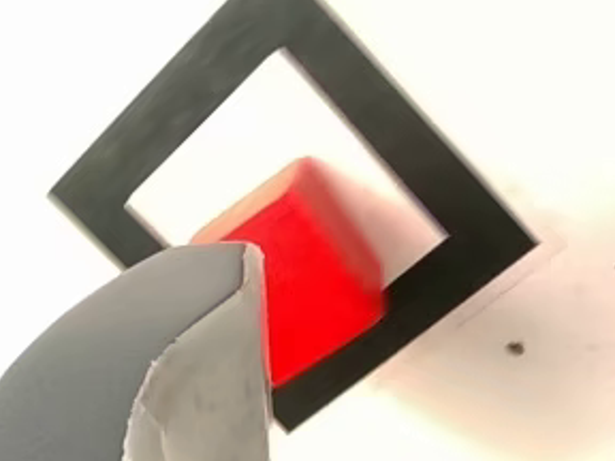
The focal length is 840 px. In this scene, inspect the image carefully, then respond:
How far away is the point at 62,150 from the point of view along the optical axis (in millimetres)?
244

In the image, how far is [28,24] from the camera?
23.5 centimetres

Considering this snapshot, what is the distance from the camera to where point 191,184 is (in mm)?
243

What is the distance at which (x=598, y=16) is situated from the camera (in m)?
0.22

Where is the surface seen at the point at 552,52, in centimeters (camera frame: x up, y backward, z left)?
(4.5, -22.4, -6.2)

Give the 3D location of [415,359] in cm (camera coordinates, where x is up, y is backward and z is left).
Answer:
(-3.9, -25.3, -3.2)

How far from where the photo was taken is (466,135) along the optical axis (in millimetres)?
232

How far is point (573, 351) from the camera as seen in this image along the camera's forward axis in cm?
24.7

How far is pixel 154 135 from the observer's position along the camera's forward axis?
9.45 inches

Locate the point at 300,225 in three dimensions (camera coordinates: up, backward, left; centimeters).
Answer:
(0.1, -20.0, 0.2)

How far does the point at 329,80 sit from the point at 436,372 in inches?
3.63

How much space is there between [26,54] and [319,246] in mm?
104

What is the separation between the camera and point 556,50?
224 millimetres

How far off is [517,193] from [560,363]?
5.4 cm

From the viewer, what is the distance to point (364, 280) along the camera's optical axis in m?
0.21

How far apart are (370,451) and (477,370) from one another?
0.143 feet

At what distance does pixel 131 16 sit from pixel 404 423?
0.14 metres

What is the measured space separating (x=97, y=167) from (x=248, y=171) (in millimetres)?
45
